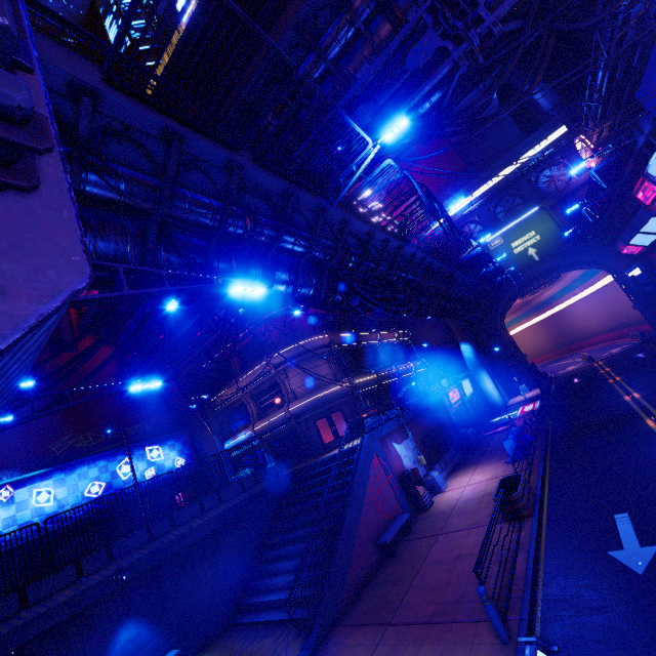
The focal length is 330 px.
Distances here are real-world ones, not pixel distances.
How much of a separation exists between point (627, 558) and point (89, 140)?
50.1 ft

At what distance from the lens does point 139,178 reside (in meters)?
6.57

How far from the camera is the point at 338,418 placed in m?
28.0

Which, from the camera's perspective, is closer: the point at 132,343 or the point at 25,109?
the point at 25,109

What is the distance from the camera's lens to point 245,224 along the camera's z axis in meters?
8.73

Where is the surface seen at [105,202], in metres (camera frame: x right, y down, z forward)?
(-4.25, -2.39, 6.25)

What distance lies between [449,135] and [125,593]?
20.3 metres

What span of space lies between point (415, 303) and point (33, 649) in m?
21.4

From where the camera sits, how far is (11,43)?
2.80m

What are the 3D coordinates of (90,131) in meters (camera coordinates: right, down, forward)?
(-4.31, -3.57, 5.96)

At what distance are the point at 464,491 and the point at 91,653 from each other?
1646 centimetres

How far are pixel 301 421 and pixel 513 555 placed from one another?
62.7 feet

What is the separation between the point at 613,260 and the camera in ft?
115

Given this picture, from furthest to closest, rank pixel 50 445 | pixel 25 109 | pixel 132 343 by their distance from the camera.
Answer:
pixel 132 343
pixel 50 445
pixel 25 109

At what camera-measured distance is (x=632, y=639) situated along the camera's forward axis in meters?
6.29

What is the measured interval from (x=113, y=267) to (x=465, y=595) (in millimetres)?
11903

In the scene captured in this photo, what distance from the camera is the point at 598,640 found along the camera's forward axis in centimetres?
658

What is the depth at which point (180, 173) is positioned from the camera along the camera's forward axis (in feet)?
22.5

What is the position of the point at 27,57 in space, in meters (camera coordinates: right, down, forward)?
(-2.74, -2.46, 2.99)

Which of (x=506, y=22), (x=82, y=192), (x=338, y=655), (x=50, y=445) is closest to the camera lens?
(x=82, y=192)

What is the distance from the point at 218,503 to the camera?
54.4ft

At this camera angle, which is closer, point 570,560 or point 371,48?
point 570,560

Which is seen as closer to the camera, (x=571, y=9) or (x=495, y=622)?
(x=495, y=622)
